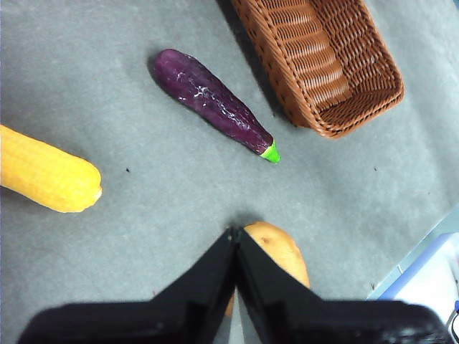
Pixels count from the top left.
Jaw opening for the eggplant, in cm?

3.7 cm

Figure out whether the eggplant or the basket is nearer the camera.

the eggplant

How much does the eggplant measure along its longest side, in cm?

16.2 cm

